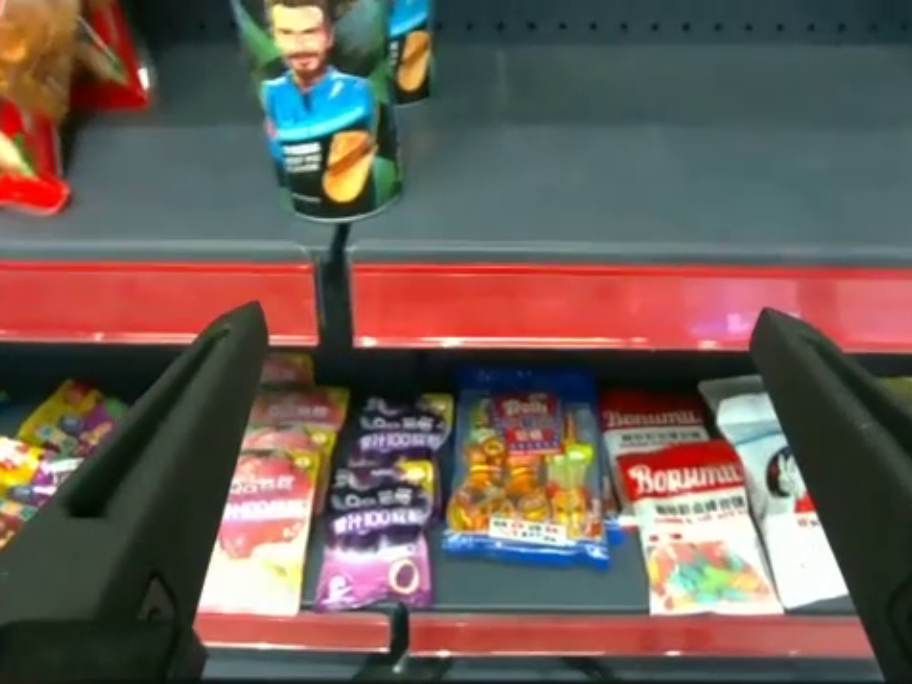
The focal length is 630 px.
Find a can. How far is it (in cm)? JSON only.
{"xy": [311, 39], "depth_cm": 26.3}
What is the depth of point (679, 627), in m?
0.598
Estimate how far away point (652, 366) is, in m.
0.760
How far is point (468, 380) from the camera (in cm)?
74.6
